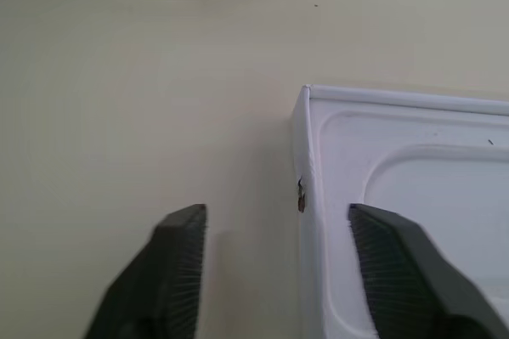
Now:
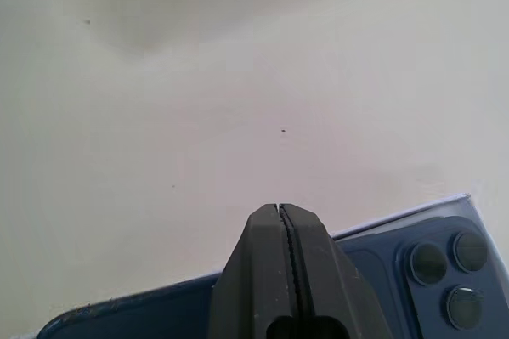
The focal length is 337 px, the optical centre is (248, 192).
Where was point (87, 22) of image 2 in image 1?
out of view
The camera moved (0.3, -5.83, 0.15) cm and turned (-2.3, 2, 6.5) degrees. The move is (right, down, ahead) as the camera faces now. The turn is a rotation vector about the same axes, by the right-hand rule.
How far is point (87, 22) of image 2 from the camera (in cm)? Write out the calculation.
Match in image 1: out of view, so can't triangulate
Estimated depth ≈ 15.4 cm
